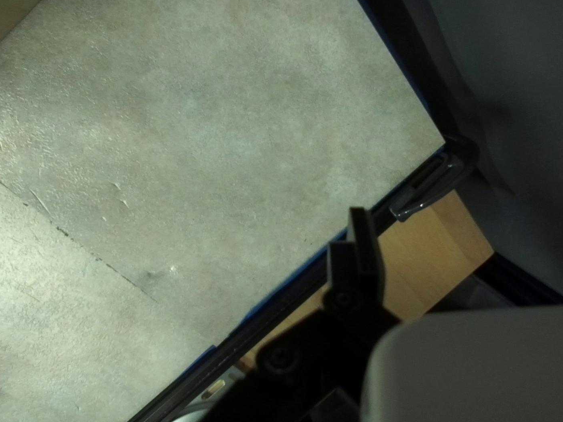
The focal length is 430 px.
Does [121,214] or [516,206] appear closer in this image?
[121,214]

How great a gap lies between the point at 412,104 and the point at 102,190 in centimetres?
28.1

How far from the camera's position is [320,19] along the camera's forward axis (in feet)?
1.14

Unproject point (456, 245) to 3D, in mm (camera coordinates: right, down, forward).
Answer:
(195, 38, 465)

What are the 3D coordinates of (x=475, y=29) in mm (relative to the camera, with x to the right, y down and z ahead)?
(176, -165, 379)

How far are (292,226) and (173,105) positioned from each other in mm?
150

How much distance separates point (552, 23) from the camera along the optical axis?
1.005 ft

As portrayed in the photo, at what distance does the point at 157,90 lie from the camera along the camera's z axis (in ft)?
1.11

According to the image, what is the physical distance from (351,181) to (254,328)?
17.1 cm

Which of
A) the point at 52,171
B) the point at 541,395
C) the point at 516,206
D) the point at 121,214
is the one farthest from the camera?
the point at 516,206

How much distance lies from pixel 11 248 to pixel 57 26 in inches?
6.92

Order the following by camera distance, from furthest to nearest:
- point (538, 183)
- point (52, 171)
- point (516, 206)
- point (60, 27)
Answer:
point (516, 206) > point (538, 183) > point (52, 171) > point (60, 27)

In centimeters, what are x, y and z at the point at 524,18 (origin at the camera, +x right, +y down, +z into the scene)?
(19.0, -15.1, 32.5)

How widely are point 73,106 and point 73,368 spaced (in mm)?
239

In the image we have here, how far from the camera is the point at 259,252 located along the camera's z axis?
40.9 cm

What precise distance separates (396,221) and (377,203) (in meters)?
0.03

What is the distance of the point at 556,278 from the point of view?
1.882 feet

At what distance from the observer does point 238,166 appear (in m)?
0.38

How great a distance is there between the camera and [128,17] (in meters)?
0.32

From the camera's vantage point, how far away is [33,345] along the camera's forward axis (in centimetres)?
38.9

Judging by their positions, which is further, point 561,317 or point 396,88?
point 396,88

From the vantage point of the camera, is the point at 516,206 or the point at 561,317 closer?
the point at 561,317

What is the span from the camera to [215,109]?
0.35 meters
